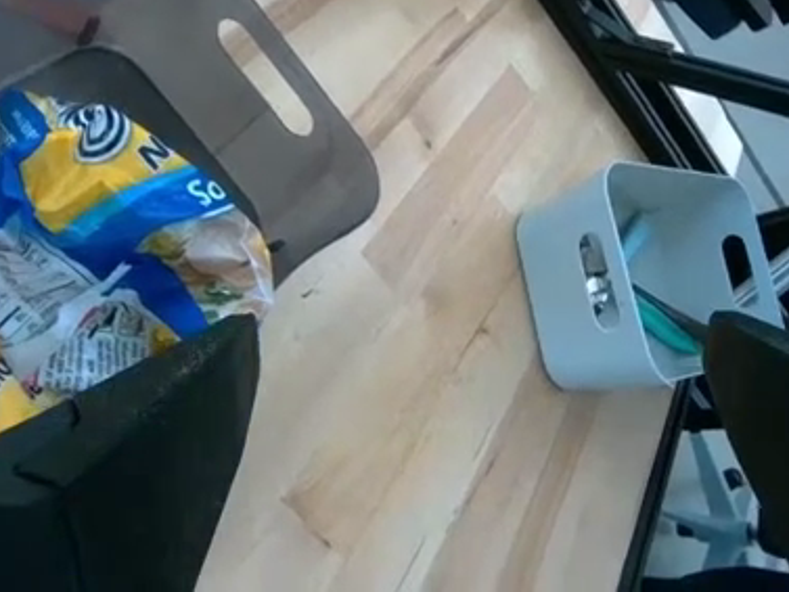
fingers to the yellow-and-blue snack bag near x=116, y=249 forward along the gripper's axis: 3.0 in
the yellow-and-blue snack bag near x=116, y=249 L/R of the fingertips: left
